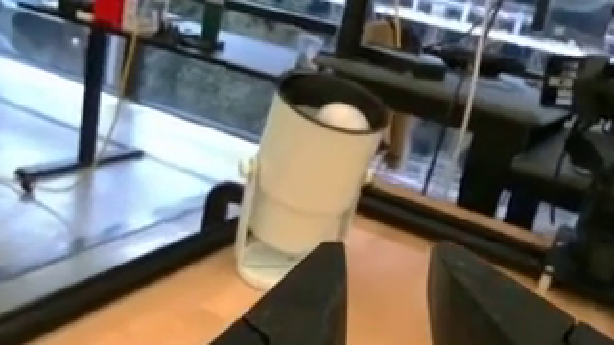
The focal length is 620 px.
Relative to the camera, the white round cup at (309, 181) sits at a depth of 0.5 m.
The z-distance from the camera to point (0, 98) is 4.0 m.
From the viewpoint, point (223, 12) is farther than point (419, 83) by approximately 1.4 m.
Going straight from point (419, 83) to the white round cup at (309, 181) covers 0.7 m.
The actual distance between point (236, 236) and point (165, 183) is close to 2.6 m.
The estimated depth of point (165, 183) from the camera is 3.2 m.
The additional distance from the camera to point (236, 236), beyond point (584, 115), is 0.1 m.
